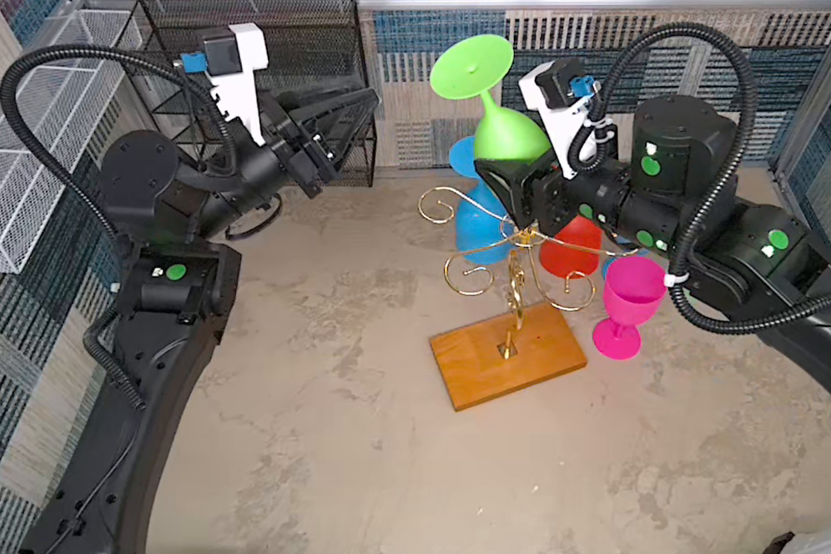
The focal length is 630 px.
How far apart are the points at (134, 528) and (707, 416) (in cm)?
76.3
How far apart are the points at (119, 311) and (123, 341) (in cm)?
2.7
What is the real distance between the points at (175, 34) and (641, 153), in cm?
86.2
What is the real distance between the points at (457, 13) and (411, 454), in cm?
67.9
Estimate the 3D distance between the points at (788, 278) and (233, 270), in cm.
43.0
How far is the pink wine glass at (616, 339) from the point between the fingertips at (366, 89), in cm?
60.5
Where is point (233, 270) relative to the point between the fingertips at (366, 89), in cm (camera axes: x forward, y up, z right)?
-3.5, -16.2, -10.8
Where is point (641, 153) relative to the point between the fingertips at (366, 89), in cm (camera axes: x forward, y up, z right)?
-11.8, -7.2, 21.4
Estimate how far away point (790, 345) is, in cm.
45.1
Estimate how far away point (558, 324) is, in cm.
100.0
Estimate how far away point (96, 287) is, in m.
0.996
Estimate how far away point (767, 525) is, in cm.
82.9
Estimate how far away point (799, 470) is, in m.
0.866
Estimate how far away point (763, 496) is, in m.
0.847
